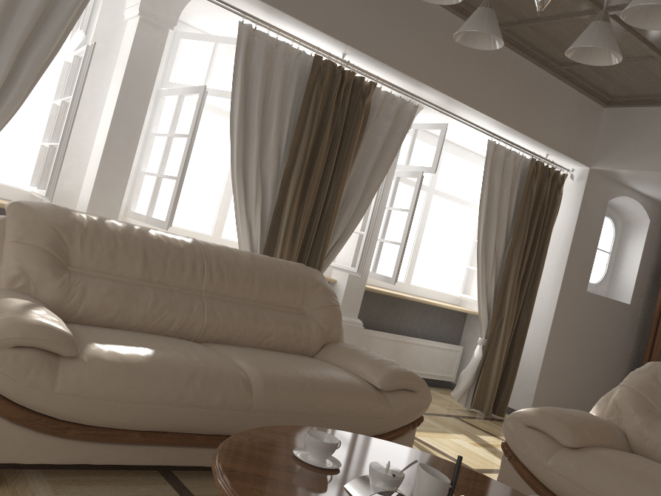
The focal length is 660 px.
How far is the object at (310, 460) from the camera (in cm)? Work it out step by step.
Edges: (293, 453), (341, 466)
Actual size ≈ 15.0 cm
Size in pixels = √((341 - 293)² + (466 - 453)²) = 50 px
Distance from the camera = focal length · actual size / size in pixels = 660 · 15.0 / 50 = 198.0 cm
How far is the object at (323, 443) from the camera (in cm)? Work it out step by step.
Edges: (305, 443), (340, 443)
Actual size ≈ 10.6 cm
Size in pixels = 340 - 305 = 35 px
Distance from the camera = focal length · actual size / size in pixels = 660 · 10.6 / 35 = 199.9 cm
